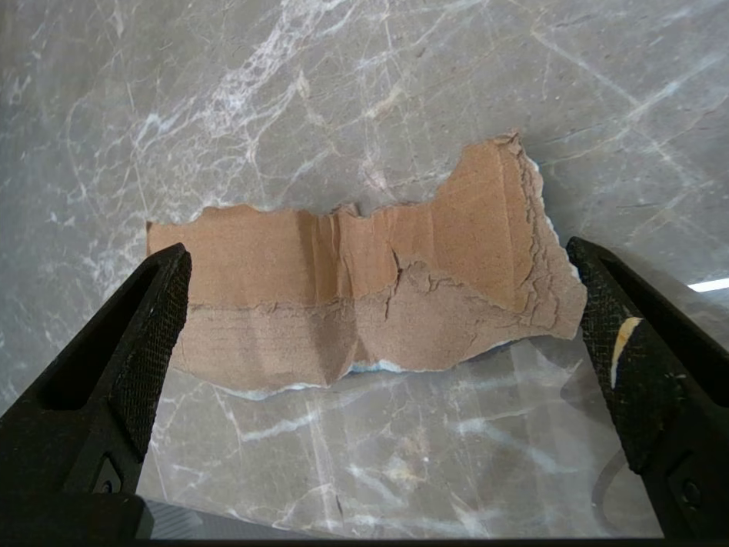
> By how much does the camera's distance to pixel (257, 414) exceed its distance to pixel (655, 265)? Measure in centimetres. Leave out the unit.
9.6
> By how much does the camera's distance to pixel (74, 288) exceed its distance to pixel (312, 329)? Measure in centimetres. Leave out the unit.
20.0
> how far away is pixel (392, 441) from the camera in this shot
Measure in centimetres. Leave out the unit.
16.1
> Not the pixel distance, the real one: how far is pixel (257, 414) from pixel (318, 405)? Measure in centimetres. Leave out the unit.
3.9
